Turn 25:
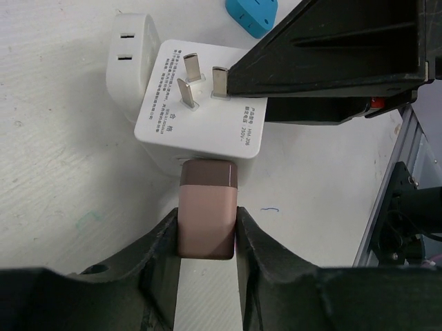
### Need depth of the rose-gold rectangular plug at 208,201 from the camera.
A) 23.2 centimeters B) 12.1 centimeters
B

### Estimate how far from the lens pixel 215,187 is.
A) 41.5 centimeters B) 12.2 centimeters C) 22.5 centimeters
B

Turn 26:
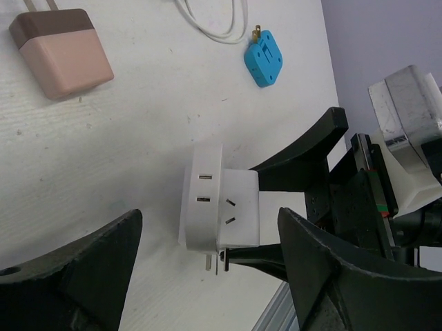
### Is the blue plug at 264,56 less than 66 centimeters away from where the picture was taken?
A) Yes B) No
A

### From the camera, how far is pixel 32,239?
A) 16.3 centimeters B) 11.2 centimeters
A

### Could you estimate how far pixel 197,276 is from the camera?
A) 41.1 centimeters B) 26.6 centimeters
B

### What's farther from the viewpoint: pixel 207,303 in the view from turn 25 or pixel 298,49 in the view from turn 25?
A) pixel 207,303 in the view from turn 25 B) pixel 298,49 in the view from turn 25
A

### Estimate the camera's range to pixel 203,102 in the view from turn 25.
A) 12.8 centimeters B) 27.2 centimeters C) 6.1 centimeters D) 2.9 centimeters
A

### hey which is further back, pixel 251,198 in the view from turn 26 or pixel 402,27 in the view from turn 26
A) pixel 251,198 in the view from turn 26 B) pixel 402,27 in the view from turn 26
B

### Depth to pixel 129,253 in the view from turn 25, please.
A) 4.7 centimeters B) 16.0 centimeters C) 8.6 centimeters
C

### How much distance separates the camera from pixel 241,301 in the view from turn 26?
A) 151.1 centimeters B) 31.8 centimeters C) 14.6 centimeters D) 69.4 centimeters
B

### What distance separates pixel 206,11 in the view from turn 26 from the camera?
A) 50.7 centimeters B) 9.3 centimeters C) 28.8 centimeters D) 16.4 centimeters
C

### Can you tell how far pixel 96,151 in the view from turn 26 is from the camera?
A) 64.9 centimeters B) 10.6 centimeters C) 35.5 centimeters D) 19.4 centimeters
D

